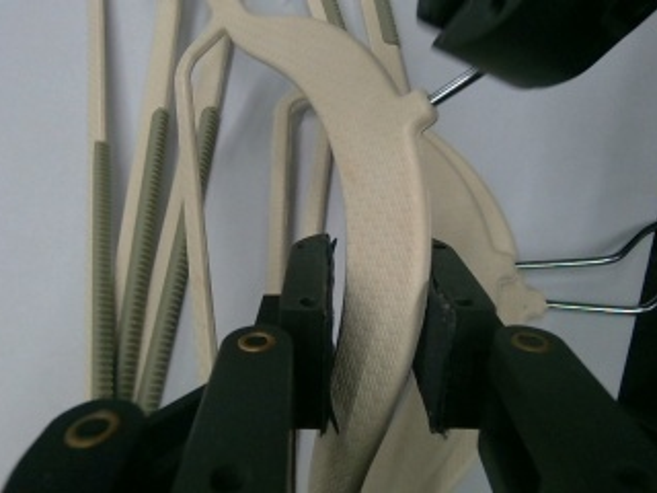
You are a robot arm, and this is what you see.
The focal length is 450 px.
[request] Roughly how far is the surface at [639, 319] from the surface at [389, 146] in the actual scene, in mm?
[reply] roughly 103 mm
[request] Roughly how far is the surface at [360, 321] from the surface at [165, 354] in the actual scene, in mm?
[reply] roughly 90 mm
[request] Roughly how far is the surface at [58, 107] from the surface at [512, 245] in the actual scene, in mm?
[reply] roughly 204 mm
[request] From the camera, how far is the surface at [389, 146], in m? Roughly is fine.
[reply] 0.09 m.
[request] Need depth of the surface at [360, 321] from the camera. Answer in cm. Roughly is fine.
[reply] I'd say 9 cm.
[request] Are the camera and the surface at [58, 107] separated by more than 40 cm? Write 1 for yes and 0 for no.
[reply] 0
